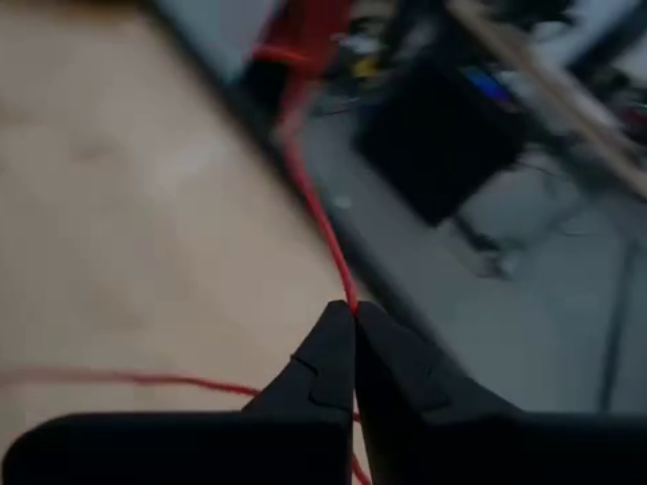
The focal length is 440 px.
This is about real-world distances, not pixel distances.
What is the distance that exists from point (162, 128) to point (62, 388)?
231 millimetres

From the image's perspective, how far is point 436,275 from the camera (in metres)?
1.938

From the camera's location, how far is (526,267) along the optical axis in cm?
251.1

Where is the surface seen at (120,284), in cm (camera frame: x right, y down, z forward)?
(-12.7, 2.6, 26.8)

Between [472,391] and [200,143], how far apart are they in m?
0.367

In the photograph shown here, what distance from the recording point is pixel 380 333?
0.085 metres

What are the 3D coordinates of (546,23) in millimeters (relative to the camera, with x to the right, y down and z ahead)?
(1256, -1236, 2496)

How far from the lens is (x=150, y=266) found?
288mm

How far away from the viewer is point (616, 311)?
9.387 ft

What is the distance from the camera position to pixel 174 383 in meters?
0.251

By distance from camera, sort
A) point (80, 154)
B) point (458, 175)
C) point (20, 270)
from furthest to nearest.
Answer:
point (458, 175), point (80, 154), point (20, 270)

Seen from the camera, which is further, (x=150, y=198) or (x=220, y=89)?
(x=220, y=89)

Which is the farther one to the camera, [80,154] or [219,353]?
[80,154]

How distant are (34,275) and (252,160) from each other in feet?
0.722

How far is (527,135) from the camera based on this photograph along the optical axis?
1.921 m

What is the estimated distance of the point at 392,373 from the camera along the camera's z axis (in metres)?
0.069

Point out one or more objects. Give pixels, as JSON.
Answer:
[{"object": "cord", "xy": [321, 218]}]

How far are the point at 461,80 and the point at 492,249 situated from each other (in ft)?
3.049
